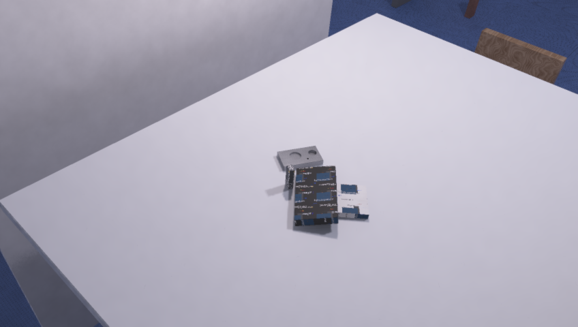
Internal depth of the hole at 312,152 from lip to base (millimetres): 6 mm
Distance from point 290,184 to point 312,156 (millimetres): 105 mm
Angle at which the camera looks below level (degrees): 42°
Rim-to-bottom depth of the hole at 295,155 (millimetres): 4 mm
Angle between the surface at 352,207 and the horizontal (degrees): 0°
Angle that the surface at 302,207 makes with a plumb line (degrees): 78°
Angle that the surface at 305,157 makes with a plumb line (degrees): 89°
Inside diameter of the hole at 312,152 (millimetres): 18 mm
